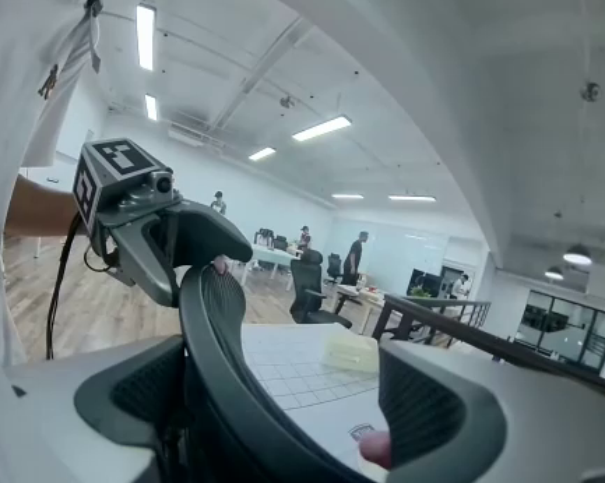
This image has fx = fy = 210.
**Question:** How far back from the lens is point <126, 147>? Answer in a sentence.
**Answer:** The distance between the lens and point <126, 147> is 179 mm.

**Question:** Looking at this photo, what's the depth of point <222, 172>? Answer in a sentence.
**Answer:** In camera coordinates, point <222, 172> has a depth of 5196 mm.

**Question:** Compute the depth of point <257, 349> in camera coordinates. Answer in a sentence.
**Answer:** The camera is separated from point <257, 349> by 708 mm.

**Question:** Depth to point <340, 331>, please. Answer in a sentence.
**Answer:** The camera is separated from point <340, 331> by 1126 mm.

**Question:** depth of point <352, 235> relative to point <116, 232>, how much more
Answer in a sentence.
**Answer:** The depth offset of point <352, 235> relative to point <116, 232> is 5747 mm.

